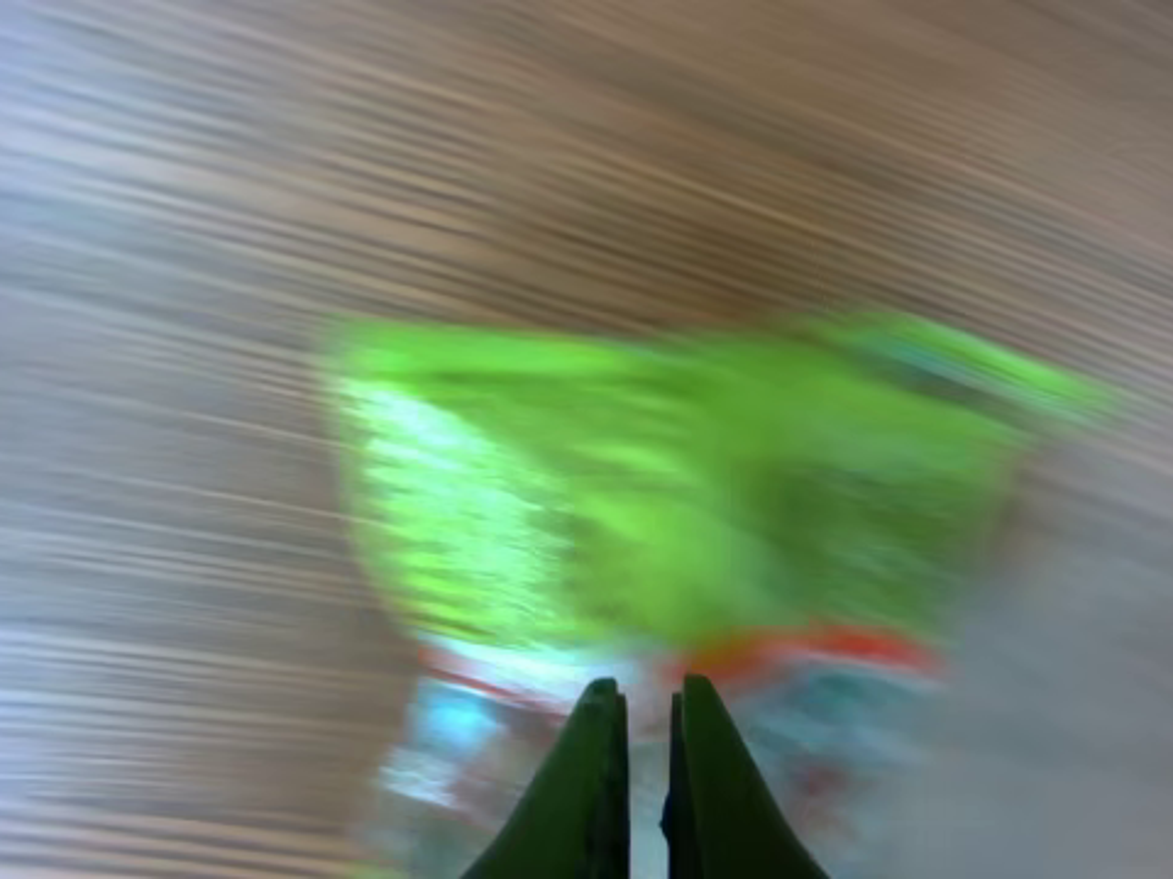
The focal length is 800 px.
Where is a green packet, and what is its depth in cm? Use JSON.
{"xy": [665, 491], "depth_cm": 14.6}
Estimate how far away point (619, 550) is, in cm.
14.4
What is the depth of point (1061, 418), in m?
0.197
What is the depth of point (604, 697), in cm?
8.6
